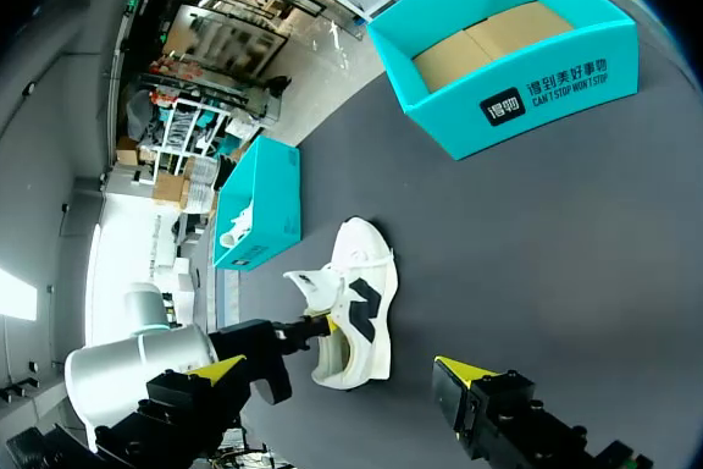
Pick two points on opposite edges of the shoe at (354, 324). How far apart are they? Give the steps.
Real span ≈ 22.5 cm
Opposite edges: (334, 249), (369, 379)
Apparent span = √((369 - 334)² + (379 - 249)²) = 135 px
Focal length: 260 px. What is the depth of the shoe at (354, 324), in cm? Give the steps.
Distance from the camera = focal length · real span / apparent span = 260 · 22.5 / 135 = 43.3 cm
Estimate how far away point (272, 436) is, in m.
0.71
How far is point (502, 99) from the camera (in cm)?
20.9
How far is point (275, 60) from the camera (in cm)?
356.0
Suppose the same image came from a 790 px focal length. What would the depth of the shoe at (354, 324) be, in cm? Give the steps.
Distance from the camera = focal length · real span / apparent span = 790 · 22.5 / 135 = 131.7 cm
